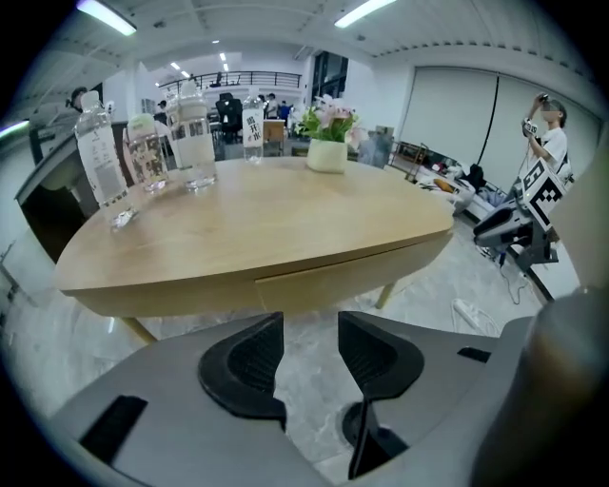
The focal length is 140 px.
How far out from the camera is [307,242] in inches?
5.55

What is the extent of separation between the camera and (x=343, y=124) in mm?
274

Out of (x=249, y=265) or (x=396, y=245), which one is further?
(x=396, y=245)

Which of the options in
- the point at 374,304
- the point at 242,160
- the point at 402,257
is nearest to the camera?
the point at 402,257

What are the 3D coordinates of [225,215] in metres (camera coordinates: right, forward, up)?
(-0.105, 0.166, 0.034)

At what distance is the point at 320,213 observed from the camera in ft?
0.603

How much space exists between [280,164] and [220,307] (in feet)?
1.298

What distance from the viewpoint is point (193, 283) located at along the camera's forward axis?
101 millimetres

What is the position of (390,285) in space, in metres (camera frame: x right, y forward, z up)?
(0.301, 0.474, -0.159)

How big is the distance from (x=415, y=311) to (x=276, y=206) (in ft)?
2.395

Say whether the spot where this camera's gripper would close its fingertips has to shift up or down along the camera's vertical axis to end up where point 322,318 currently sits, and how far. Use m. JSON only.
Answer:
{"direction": "down", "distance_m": 0.235}

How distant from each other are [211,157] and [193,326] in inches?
22.46

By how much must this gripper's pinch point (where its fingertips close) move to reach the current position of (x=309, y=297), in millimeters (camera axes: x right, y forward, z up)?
(-6, 56, -12)

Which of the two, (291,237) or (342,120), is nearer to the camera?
(291,237)

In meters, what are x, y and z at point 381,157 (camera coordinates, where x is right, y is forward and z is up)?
(1.554, 2.631, 1.818)

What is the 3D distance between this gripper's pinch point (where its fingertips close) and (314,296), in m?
0.059

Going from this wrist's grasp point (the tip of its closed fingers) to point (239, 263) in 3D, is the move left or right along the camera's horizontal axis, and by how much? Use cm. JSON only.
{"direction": "left", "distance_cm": 6.6}

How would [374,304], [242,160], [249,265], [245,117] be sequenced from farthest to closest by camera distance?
[374,304] > [242,160] > [245,117] > [249,265]

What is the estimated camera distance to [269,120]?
7.315 ft

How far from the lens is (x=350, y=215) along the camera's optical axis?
7.40 inches

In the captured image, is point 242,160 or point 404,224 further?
point 242,160

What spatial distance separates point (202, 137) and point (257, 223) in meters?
0.214

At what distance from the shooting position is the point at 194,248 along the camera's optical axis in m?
0.120

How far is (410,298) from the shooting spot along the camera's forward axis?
586 mm

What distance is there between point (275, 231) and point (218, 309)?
0.107m

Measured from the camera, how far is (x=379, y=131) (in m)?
2.710

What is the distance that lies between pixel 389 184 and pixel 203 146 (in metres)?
0.434
